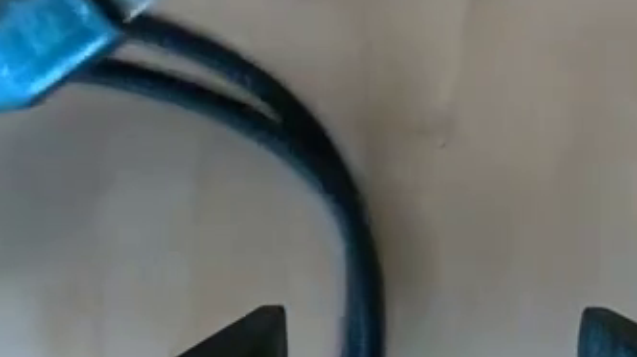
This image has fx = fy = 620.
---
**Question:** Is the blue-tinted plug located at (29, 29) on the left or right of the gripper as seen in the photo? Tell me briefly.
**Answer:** Left, judging by the image.

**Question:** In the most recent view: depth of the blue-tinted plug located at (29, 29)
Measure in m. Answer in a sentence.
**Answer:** It's 0.079 m away.

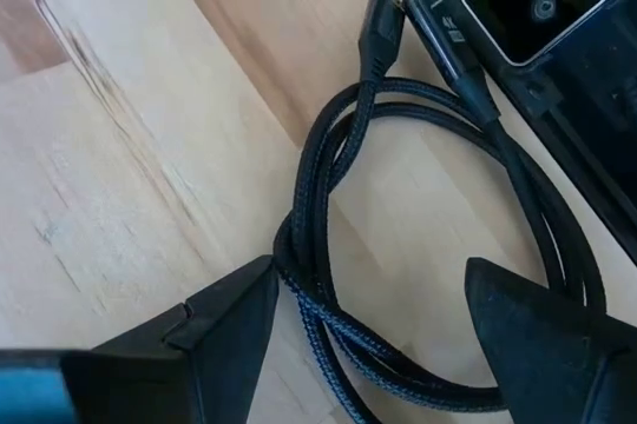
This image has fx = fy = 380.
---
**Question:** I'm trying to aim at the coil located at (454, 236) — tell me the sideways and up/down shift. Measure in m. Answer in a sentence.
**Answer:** Go 0.030 m to the right and 0.004 m up.

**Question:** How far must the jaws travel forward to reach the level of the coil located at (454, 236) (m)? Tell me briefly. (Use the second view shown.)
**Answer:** Roughly 0.024 m ahead of the tips.

